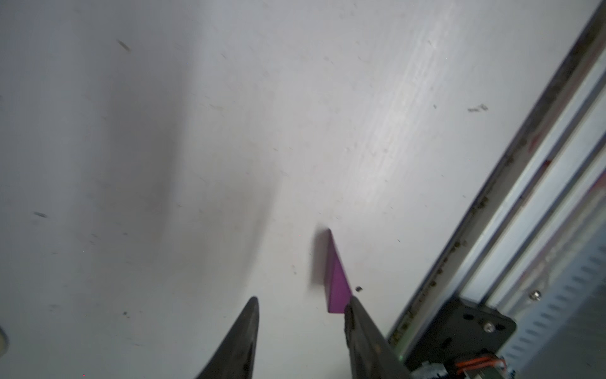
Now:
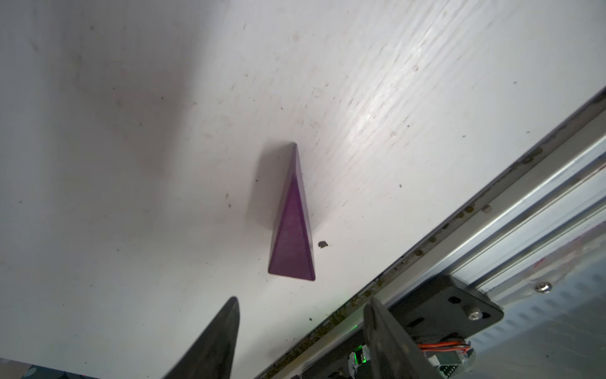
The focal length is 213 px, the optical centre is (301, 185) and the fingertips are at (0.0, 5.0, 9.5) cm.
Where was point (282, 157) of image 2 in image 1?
[324, 238]
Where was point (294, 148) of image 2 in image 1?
[329, 231]
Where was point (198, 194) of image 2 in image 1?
[276, 269]
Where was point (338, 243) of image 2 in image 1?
[370, 286]
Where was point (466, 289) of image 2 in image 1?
[477, 307]
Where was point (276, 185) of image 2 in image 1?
[322, 255]
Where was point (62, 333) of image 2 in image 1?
out of view
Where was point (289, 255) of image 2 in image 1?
[339, 301]
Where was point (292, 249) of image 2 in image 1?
[340, 296]
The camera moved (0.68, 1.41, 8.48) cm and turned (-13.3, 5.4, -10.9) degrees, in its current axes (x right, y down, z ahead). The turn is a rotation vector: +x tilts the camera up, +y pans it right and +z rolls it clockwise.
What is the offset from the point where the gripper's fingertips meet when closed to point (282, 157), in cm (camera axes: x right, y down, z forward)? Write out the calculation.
Same point in image 1: (324, 238)
Lens distortion: small, but non-square pixels can throw off triangulation
Depth ≈ 11.0 cm
Right of the camera = (x − centre x) × depth ÷ focal length = (282 − 301) × 11.0 ÷ 213 = -1.0 cm
Down from the camera = (y − centre y) × depth ÷ focal length = (157 − 185) × 11.0 ÷ 213 = -1.4 cm
Offset = (right, down, depth) − fingertips = (-1.0, -1.4, 11.0) − (0.0, 5.0, 9.5) = (-1.0, -6.4, 1.5) cm
Between the fingers? no
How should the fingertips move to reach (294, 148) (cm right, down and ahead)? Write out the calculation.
Same point in image 1: (329, 231)
Lens distortion: small, but non-square pixels can throw off triangulation
Depth ≈ 10.4 cm
Right of the camera = (x − centre x) × depth ÷ focal length = (294 − 301) × 10.4 ÷ 213 = -0.3 cm
Down from the camera = (y − centre y) × depth ÷ focal length = (148 − 185) × 10.4 ÷ 213 = -1.8 cm
Offset = (right, down, depth) − fingertips = (-0.3, -1.8, 10.4) − (0.0, 5.0, 9.5) = (-0.3, -6.8, 0.9) cm
Between the fingers? no
